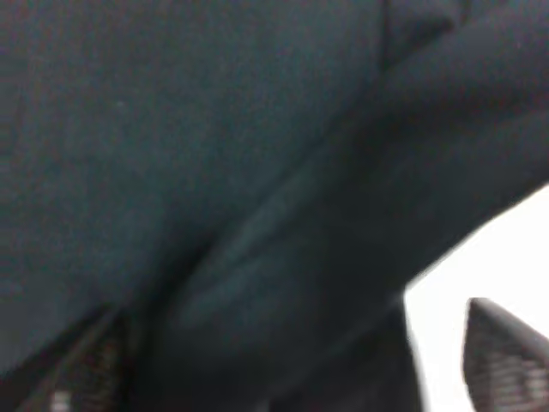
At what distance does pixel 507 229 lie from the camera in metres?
0.25

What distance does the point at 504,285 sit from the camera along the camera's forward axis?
0.26m

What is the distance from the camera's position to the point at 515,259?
0.26 m

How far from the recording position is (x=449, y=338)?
0.26 m

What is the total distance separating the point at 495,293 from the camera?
0.26m

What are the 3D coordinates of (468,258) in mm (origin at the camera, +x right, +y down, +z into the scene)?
(89, 24, 244)

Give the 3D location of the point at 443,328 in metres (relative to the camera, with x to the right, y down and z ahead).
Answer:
(0.080, 0.058, 0.252)

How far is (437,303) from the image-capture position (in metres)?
0.24

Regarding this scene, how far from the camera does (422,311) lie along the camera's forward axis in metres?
0.24

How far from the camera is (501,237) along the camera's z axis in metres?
0.25

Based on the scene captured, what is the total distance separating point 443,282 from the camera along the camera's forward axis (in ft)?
0.80
